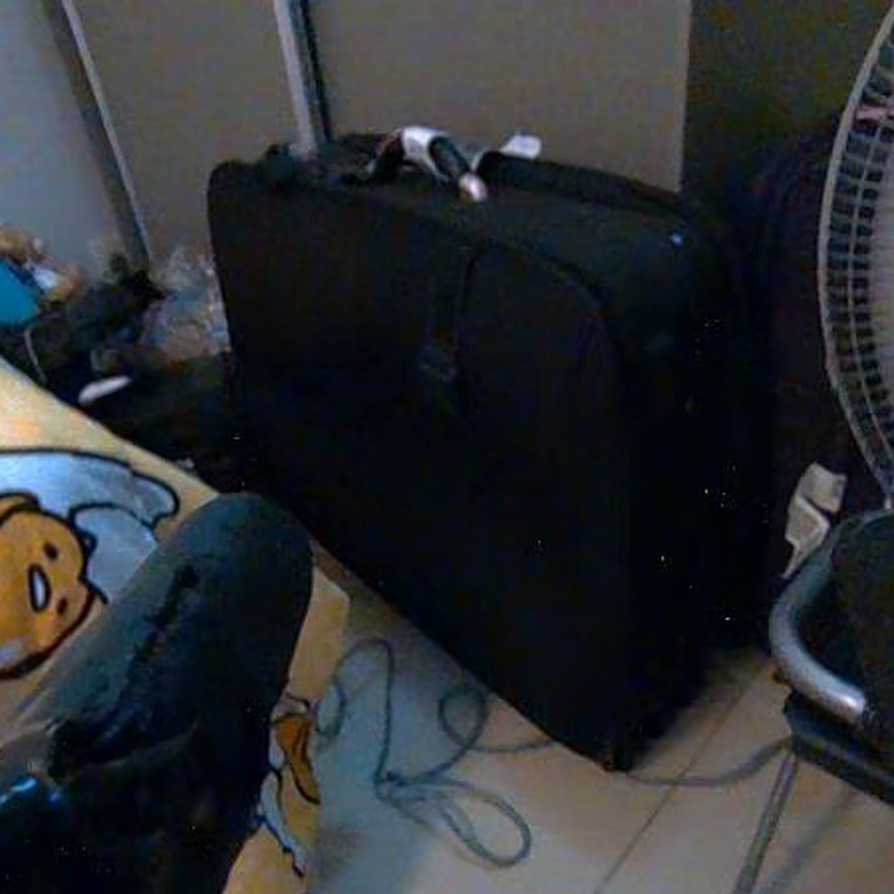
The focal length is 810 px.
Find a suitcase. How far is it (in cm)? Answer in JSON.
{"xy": [499, 392], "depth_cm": 66.8}
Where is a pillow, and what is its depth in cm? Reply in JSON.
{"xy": [22, 515], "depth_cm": 49.1}
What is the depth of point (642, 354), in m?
0.59
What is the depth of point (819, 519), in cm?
71.9
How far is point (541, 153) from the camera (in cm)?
87.4
